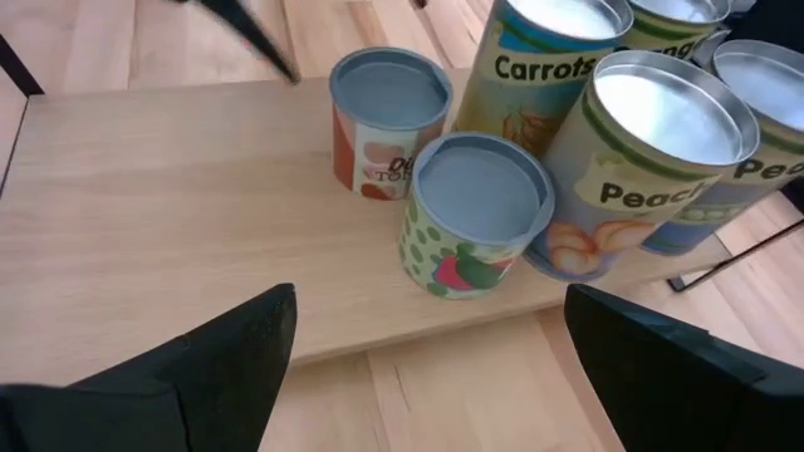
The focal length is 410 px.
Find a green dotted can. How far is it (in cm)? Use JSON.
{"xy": [478, 214], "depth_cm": 17.7}
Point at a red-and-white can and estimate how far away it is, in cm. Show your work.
Pixel: (391, 119)
Edges: (390, 48), (390, 200)
Span in pixels = 200 - 48 = 152 px
Actual span ≈ 8.4 cm
Depth = focal length × actual span / span in pixels = 410 × 8.4 / 152 = 22.7 cm
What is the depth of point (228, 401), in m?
0.071
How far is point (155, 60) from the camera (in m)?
0.344
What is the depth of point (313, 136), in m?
0.261
